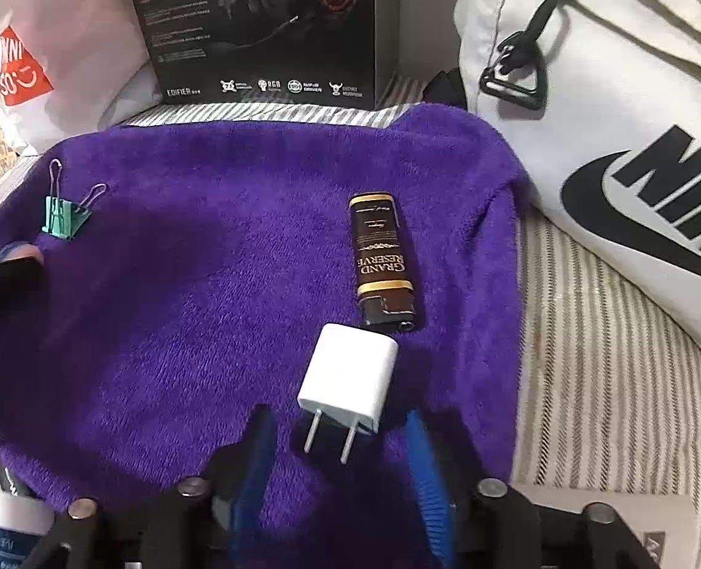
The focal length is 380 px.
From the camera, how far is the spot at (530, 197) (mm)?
182 millimeters
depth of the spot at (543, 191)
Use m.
0.176 meters
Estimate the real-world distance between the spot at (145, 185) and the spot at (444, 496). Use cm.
24.9 centimeters
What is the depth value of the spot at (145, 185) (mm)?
225 millimeters
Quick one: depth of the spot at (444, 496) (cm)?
7.3 centimeters
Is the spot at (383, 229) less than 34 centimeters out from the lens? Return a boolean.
True
